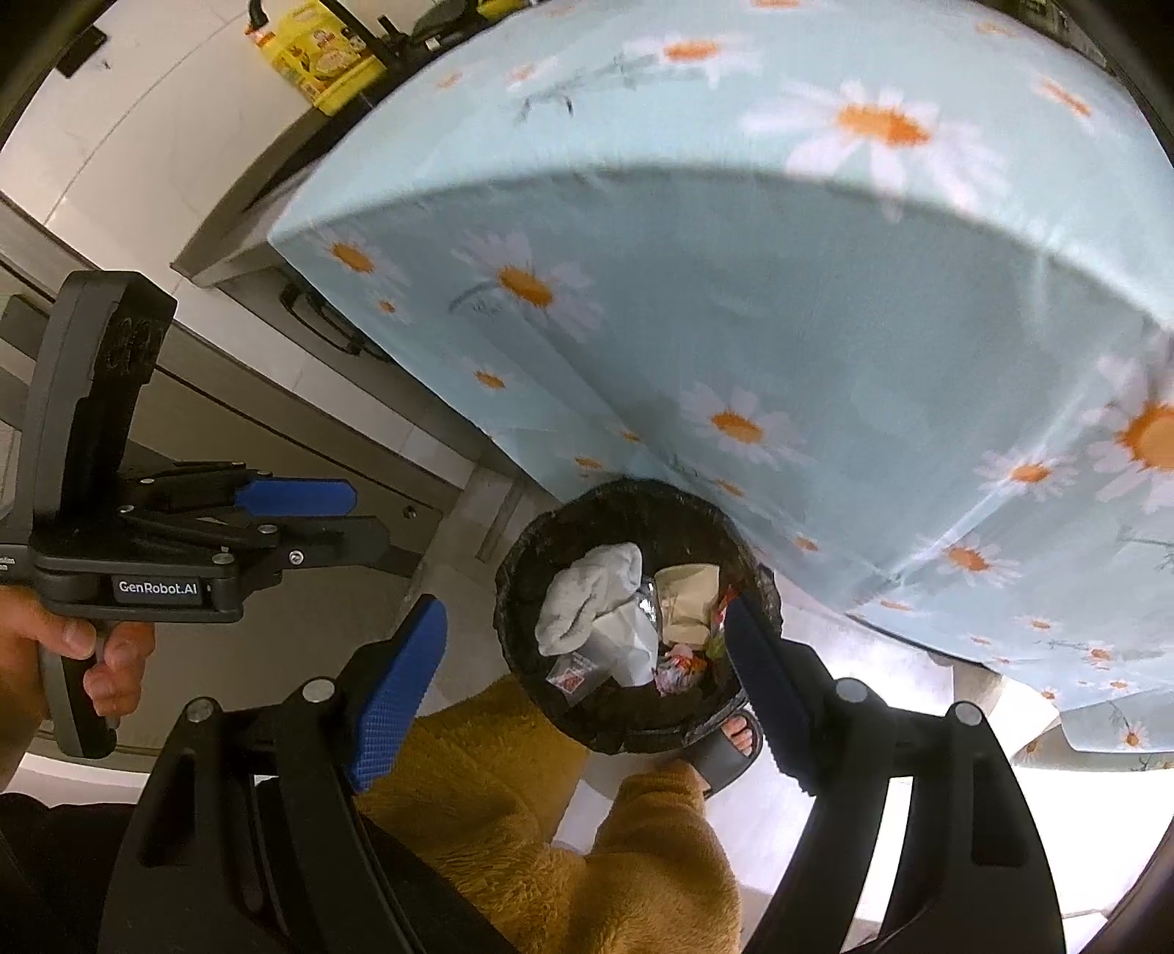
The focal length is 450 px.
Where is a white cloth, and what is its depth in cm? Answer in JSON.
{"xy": [601, 581], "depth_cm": 43.7}
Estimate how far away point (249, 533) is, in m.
0.113
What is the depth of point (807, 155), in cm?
5.6
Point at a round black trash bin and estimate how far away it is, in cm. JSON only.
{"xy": [674, 528], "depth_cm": 42.8}
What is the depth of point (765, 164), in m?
0.061
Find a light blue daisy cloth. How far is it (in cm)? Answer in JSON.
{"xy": [837, 269], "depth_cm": 7.3}
